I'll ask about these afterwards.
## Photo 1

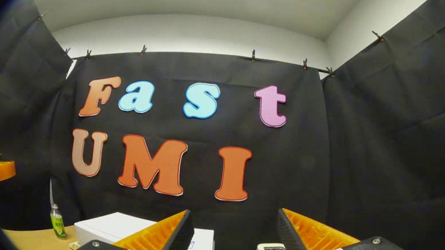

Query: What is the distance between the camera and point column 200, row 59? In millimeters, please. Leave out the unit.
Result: 1087
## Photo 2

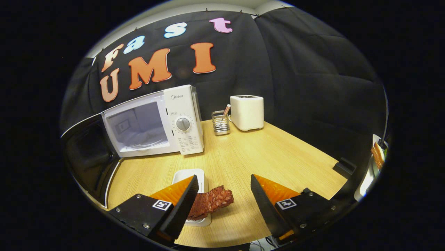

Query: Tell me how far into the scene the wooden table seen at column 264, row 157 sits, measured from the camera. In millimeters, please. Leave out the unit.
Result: 317
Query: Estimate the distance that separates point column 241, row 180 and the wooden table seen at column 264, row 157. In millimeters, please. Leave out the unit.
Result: 120
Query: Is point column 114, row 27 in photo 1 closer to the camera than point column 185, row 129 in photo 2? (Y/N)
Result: N
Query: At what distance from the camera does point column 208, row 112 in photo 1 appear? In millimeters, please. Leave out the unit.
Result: 934
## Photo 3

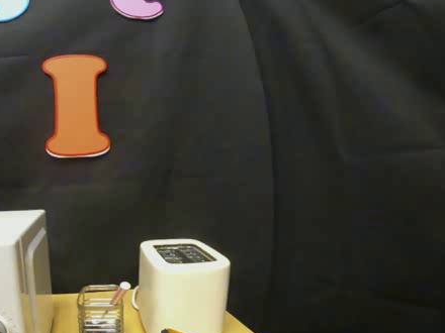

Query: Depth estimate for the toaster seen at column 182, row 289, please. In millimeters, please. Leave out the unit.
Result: 422
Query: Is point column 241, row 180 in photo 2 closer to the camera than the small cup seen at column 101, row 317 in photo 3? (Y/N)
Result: Y
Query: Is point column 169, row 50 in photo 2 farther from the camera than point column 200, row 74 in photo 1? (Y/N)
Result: N
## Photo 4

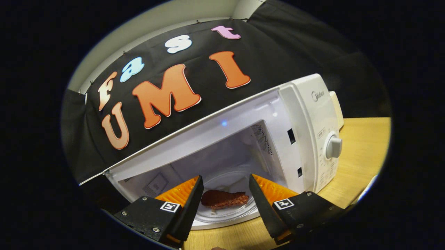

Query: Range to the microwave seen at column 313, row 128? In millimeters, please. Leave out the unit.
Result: 98
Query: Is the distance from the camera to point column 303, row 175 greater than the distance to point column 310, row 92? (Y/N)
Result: Y
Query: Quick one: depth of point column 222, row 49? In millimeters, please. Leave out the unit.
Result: 530
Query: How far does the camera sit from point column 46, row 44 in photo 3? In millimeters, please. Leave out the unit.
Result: 683
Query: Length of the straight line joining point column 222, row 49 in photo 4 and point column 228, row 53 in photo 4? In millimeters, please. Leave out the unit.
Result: 55
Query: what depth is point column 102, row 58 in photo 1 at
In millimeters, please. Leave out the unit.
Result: 1084
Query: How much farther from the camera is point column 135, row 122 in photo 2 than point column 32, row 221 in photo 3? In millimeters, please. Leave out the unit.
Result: 92
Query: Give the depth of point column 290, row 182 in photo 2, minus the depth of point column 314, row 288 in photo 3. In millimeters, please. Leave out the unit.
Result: -560
